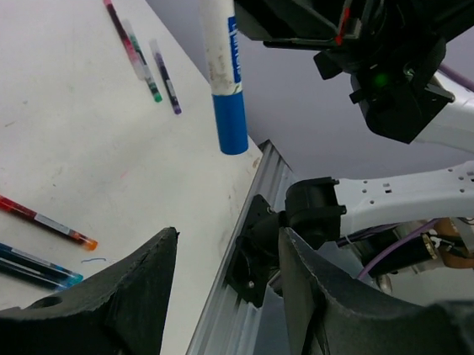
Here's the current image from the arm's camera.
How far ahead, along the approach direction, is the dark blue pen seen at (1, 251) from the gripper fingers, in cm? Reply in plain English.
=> Along the tool axis, the dark blue pen seen at (1, 251) sits beyond the tool tip by 3.9cm.
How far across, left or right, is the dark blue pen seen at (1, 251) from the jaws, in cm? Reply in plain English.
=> The left/right displacement of the dark blue pen seen at (1, 251) relative to the tool tip is 17.4cm left.
